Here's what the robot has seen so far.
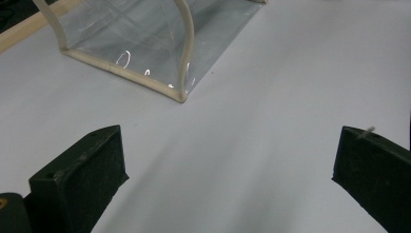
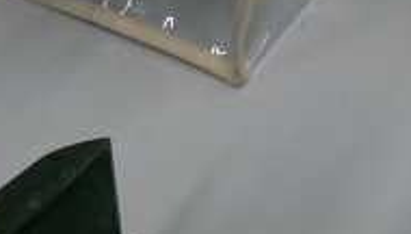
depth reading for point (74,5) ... 12.8in
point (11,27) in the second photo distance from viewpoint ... 12.9in
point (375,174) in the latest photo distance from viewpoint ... 8.6in
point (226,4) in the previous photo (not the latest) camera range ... 15.1in
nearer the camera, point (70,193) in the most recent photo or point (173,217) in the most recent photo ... point (70,193) in the most recent photo
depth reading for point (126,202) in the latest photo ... 9.3in
